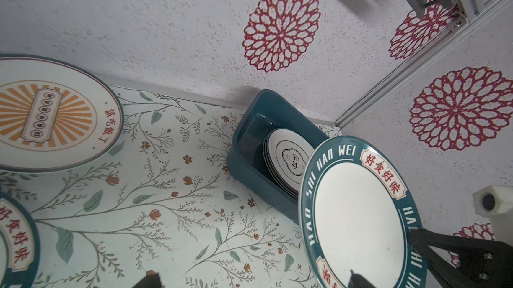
1. Which is it in the photo: is the orange sunburst to the left or to the right of the teal lettered-rim plate at (342,149)?
Options: left | right
left
2. Assess: does a 300 mm forward motion of the gripper take the fingertips past the teal lettered-rim plate at (342,149)?
Options: No | Yes
Yes
3. Would moving right or moving left take the gripper away from the lettered plate at (357,209)?
Options: left | right
left
4. Which direction in the image, down or up, should the teal lettered-rim plate at (342,149) be moved toward the orange sunburst?
Options: up | down
up
5. Picture-wise, does getting the lettered plate at (357,209) to the orange sunburst require moving it down or up?
Options: up | down
up
6. Moving forward 300 mm, would the gripper's fingertips go farther than the orange sunburst?
Options: No | Yes
Yes
